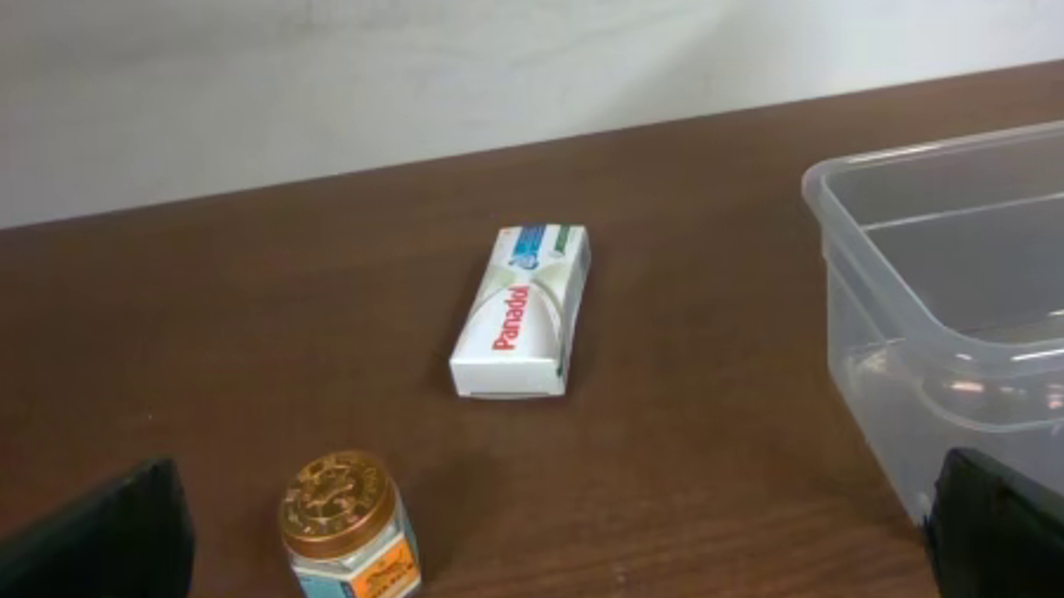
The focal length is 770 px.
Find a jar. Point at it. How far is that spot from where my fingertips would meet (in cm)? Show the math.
Where the fingertips would meet: pixel (559, 495), depth: about 9.5 cm
Jar: pixel (346, 530), depth: about 24.8 cm
Ahead = object depth - fingertip depth = 24.8 - 9.5 = 15.3 cm
Right of the fingertips: about -7.1 cm
Down from the fingertips: about 6.6 cm
Total distance = sqrt(ahead^2 + right^2 + down^2) = sqrt(15.3^2 + (-7.1)^2 + 6.6^2) = 18.1 cm
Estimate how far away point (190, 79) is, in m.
0.578
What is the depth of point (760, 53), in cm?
60.4
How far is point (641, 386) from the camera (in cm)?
35.9
